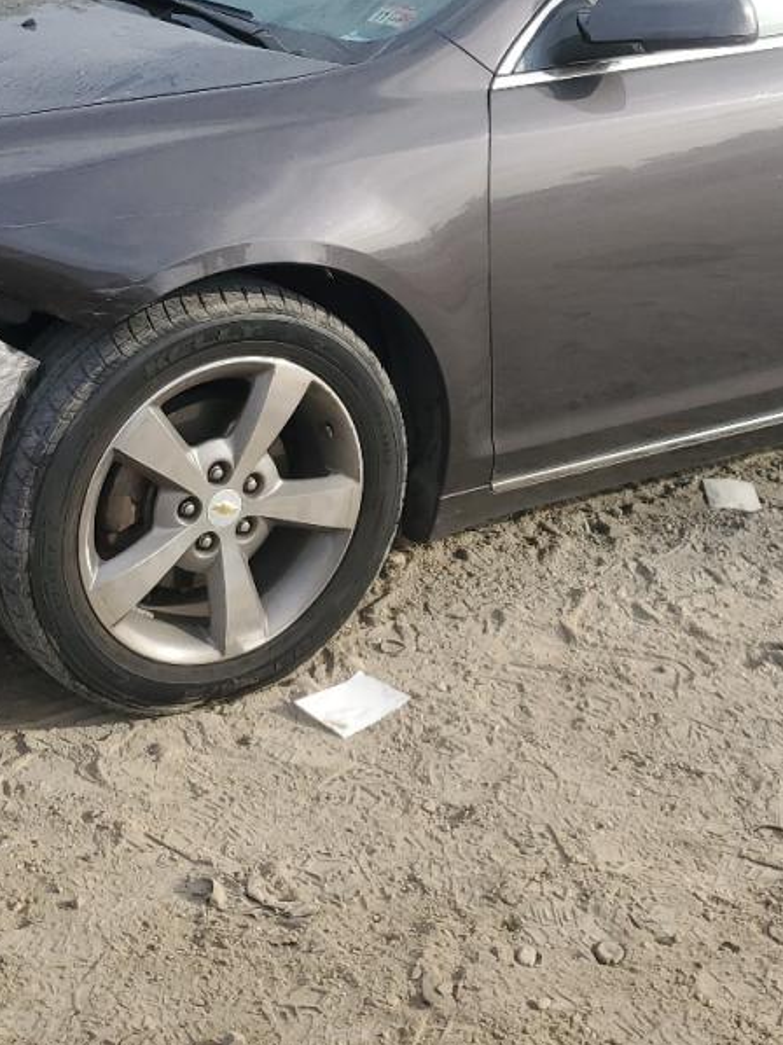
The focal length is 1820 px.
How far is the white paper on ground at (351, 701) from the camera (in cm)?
338.9
